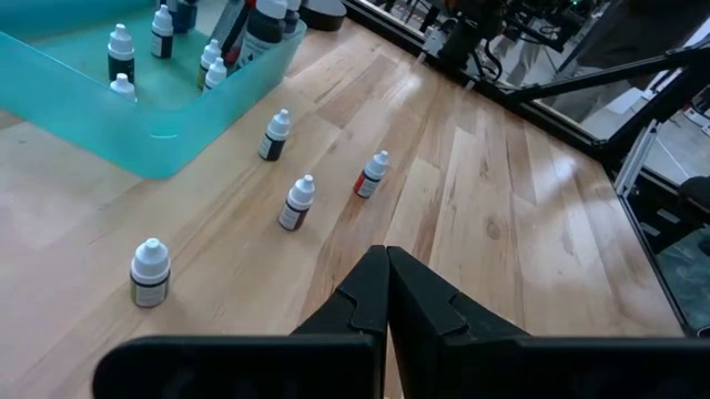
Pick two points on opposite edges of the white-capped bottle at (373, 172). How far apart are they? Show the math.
Actual span: about 4.7 cm
Edges: (359, 194), (387, 153)
Apparent span = sqrt((387 - 359)^2 + (194 - 153)^2) = 50 px
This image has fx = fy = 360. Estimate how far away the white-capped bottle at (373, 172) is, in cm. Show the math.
Distance from the camera = focal length * actual span / apparent span = 360 * 4.7 / 50 = 33.8 cm
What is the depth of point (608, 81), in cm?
63.3
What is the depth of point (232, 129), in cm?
33.6
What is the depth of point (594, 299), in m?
0.38
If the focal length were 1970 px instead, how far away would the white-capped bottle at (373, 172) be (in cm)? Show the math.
Distance from the camera = focal length * actual span / apparent span = 1970 * 4.7 / 50 = 185.2 cm
